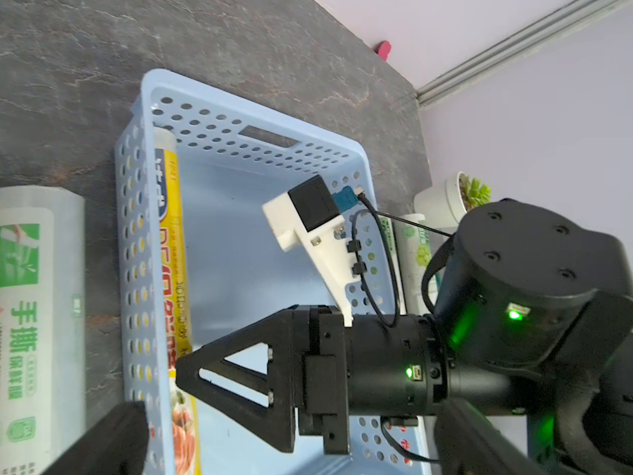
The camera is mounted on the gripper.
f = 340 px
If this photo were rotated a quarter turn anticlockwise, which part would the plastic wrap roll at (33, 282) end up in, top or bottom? bottom
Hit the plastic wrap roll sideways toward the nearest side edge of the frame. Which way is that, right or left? left
